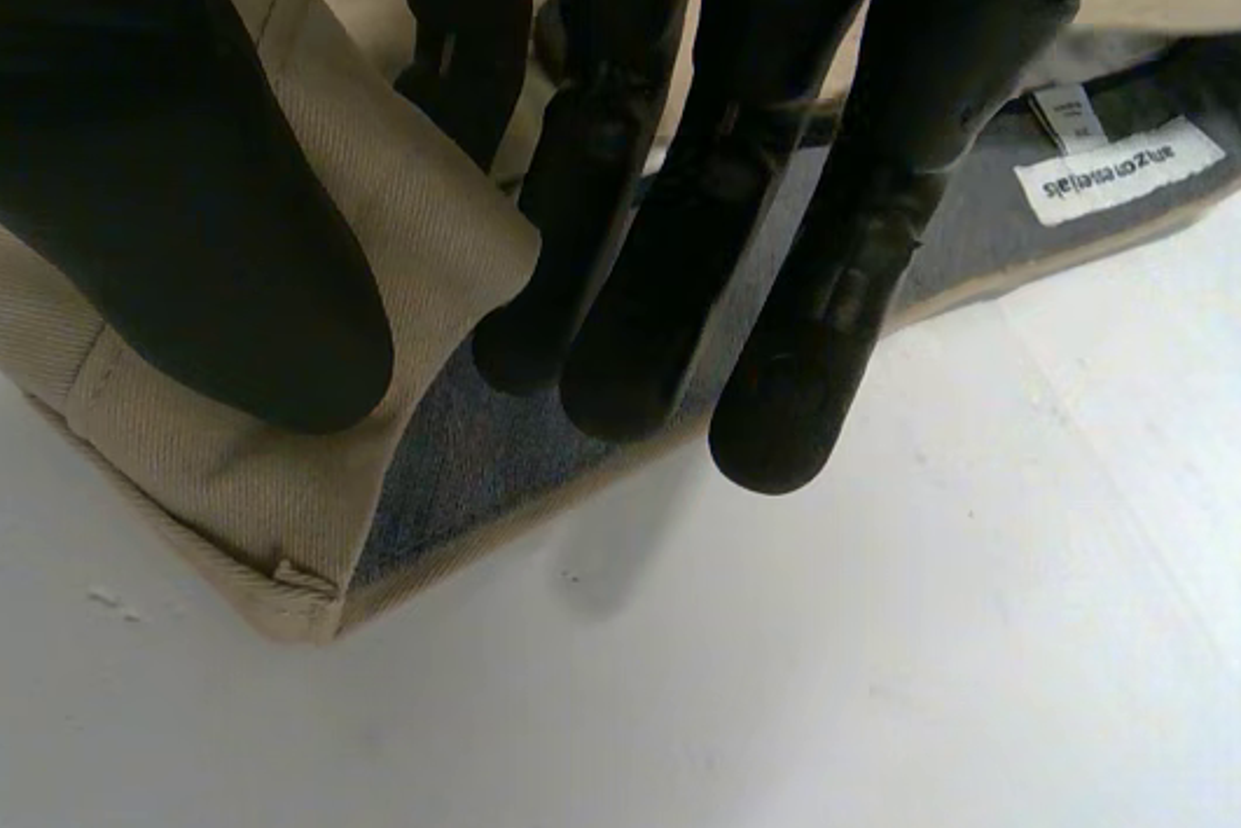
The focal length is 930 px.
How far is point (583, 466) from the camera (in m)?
0.155
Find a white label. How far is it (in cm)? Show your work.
Pixel: (1094, 181)
Opposite edges: (1114, 143), (1131, 199)
Size in pixels = √((1131 - 1114)² + (199 - 143)²) = 59 px
Actual size ≈ 1.6 cm
Depth = focal length · actual size / size in pixels = 930 · 1.6 / 59 = 25.2 cm
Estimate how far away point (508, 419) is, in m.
0.154
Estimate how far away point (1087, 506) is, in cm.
20.0
